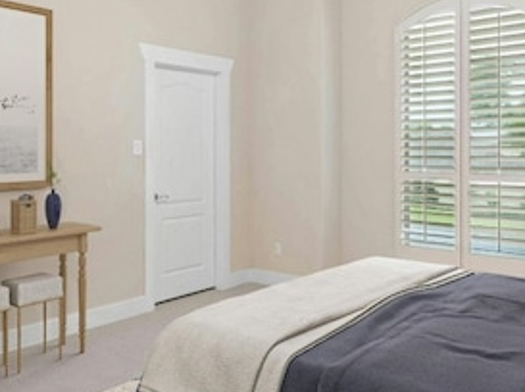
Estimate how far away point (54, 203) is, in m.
3.56
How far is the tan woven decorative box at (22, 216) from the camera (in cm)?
340.6
